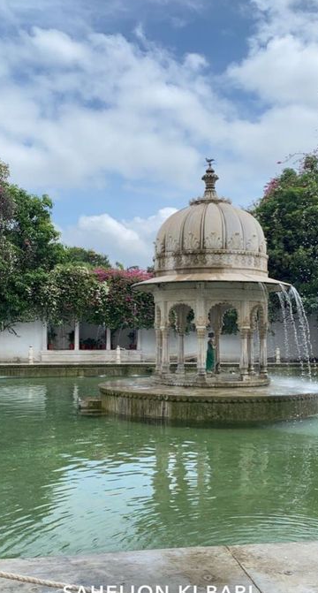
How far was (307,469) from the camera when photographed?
7.88m

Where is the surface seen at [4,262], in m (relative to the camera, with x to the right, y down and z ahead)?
(-6.27, -1.36, 23.84)

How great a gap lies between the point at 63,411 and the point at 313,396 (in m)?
5.57

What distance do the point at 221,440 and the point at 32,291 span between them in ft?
61.0

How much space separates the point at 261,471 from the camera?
780 cm

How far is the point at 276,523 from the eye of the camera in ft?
18.6

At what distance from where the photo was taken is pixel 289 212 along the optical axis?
27405 mm

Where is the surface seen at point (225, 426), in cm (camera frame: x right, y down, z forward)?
(129, 252, 1122)

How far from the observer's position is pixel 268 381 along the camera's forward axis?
46.7 ft

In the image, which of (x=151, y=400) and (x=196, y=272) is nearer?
(x=151, y=400)

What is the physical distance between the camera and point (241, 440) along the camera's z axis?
32.7 feet

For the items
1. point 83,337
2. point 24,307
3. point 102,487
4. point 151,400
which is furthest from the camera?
point 83,337

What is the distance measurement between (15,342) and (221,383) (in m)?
17.6

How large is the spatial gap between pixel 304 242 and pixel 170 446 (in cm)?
1959

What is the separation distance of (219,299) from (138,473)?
6744mm

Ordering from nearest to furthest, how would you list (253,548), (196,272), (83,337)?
(253,548), (196,272), (83,337)

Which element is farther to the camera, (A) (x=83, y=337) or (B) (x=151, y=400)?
(A) (x=83, y=337)

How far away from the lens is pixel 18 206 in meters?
24.6

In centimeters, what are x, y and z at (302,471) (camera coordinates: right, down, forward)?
(194, 236, 779)

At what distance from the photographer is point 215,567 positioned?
10.8 feet

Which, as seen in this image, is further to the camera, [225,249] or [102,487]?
[225,249]

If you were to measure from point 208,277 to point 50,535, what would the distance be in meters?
8.82

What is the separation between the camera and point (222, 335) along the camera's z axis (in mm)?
31014
